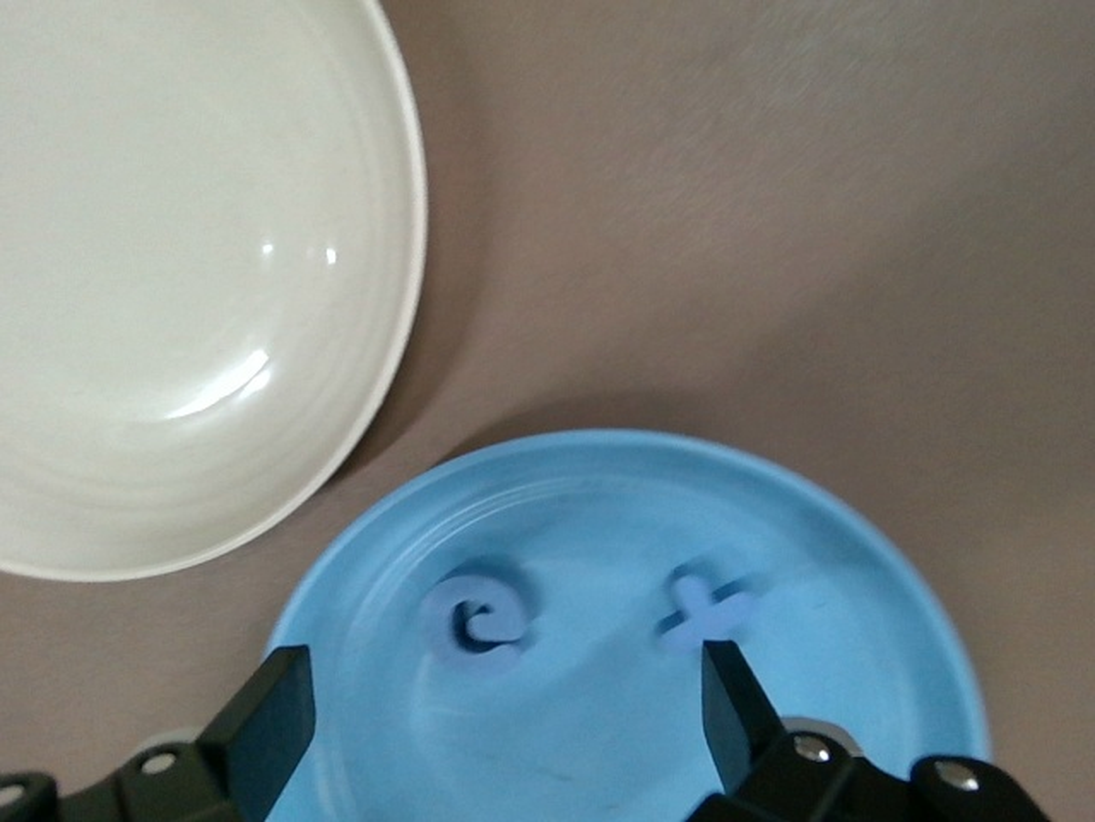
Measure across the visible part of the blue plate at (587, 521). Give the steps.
Real size ≈ 17.5 cm
Edges: (278, 625), (950, 625)
Apparent size = 950 − 278 = 672 px
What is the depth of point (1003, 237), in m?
0.18
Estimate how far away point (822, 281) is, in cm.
18.3
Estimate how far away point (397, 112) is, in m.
0.16
